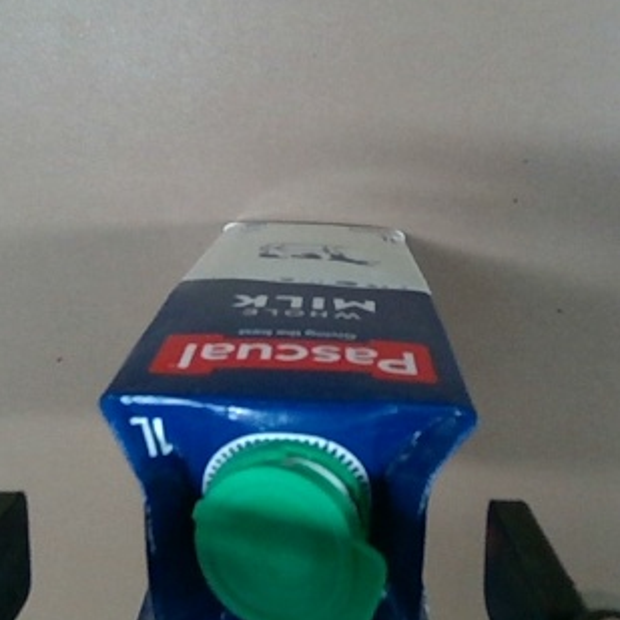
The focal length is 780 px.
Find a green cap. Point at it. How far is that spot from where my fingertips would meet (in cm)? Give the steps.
Where the fingertips would meet: at (258, 541), depth ~ 16.4 cm
Green cap: at (283, 556), depth ~ 12.9 cm
Forward = object depth - fingertip depth = 12.9 - 16.4 = -3.5 cm
Right of the fingertips ~ 0.6 cm
Down from the fingertips ~ -1.1 cm
Distance = sqrt(forward**2 + right**2 + down**2) = sqrt((-3.5)**2 + 0.6**2 + (-1.1)**2) = 3.7 cm
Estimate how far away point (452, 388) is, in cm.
14.5
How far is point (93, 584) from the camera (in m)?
0.357
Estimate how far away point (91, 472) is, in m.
0.346
